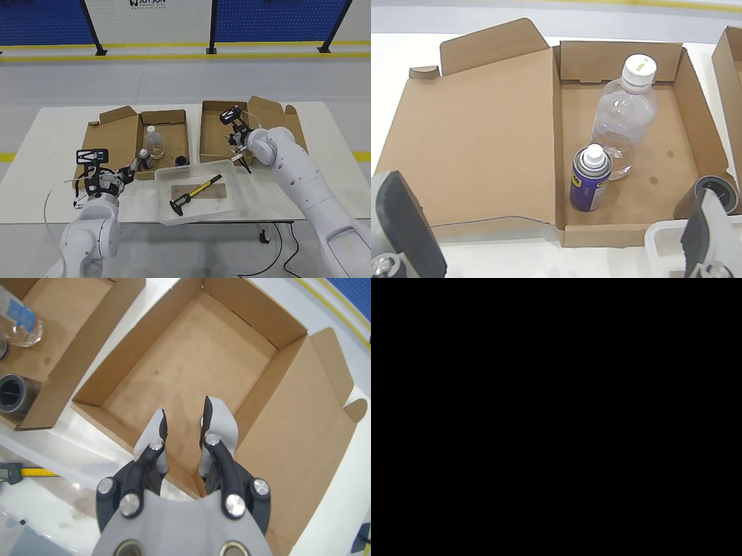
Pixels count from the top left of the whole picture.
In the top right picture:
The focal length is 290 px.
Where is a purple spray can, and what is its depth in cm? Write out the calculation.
Pixel: (587, 182)
Endpoints: (572, 171), (606, 184)
Apparent size = √((606 − 572)² + (184 − 171)²) = 36 px
Real size ≈ 4.2 cm
Depth = focal length × real size ÷ apparent size = 290 × 4.2 ÷ 36 = 33.8 cm
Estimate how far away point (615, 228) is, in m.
0.317
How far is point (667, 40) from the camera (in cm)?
190.5
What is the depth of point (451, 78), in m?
0.505
